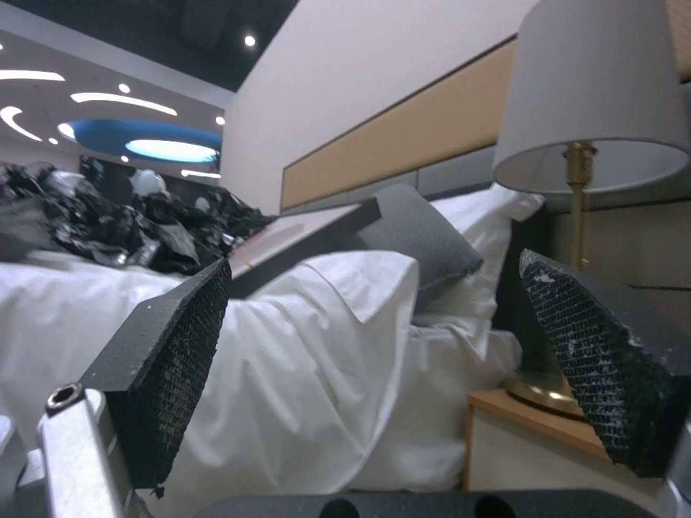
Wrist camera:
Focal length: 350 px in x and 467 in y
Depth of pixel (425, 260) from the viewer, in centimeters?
70.4

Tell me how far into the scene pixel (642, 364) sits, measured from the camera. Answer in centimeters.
7.5

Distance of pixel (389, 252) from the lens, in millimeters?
522

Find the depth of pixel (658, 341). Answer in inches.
3.0

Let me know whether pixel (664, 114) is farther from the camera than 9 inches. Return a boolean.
True

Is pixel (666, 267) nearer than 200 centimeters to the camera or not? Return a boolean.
True

